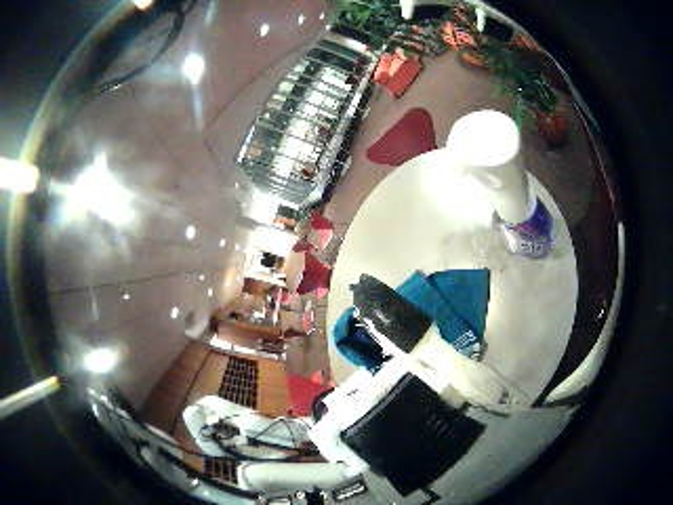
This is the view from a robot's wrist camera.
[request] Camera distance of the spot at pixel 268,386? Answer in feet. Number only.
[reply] 8.9
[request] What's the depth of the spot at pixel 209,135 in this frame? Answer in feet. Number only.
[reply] 6.9
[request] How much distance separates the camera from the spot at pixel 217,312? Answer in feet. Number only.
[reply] 14.8
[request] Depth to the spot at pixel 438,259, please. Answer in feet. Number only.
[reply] 1.1
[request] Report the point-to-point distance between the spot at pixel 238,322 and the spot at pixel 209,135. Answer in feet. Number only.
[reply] 17.5
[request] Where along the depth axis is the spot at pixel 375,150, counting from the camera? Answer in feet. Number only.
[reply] 2.9
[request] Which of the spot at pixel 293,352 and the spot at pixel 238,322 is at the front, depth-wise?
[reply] spot at pixel 293,352
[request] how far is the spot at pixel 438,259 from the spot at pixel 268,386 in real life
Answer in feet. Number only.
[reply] 14.3
